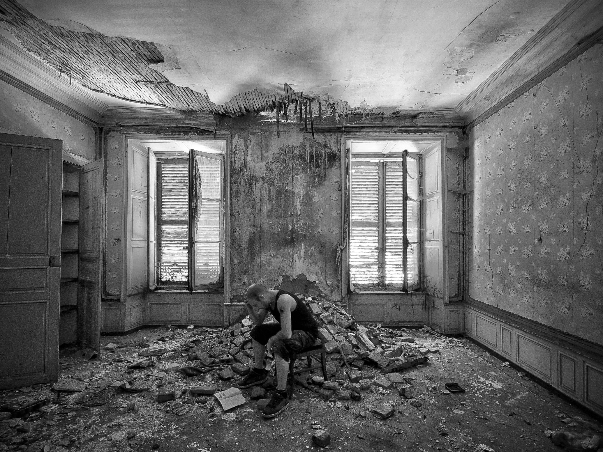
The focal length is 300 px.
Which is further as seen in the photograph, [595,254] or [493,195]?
[493,195]

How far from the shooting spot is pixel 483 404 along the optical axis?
2919 mm

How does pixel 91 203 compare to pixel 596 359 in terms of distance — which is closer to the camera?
pixel 596 359

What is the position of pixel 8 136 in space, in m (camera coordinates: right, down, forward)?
(-3.03, -0.92, 3.00)

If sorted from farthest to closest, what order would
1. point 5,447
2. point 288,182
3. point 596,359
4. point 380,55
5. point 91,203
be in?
point 288,182
point 91,203
point 380,55
point 596,359
point 5,447

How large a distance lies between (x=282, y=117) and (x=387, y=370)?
3.94m

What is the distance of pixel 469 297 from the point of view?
483 centimetres

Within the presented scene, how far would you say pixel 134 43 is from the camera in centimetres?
302

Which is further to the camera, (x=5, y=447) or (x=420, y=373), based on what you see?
(x=420, y=373)

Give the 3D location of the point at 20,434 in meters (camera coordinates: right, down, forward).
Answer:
(-2.23, 1.65, 2.31)

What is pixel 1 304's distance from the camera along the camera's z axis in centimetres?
296

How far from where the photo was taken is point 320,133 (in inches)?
199

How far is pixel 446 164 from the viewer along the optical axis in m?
5.02

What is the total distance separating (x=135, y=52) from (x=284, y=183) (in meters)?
2.63

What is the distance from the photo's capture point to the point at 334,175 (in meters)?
5.04

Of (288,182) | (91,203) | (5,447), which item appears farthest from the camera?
(288,182)

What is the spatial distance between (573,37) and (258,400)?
4.44 meters

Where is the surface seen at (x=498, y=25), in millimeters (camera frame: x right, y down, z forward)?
(1826, -1857, 2875)

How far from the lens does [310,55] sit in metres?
3.26

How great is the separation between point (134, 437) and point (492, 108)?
17.9ft

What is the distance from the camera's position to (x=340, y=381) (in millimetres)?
3231

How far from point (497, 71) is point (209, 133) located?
13.4 feet

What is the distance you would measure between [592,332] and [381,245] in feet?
10.2
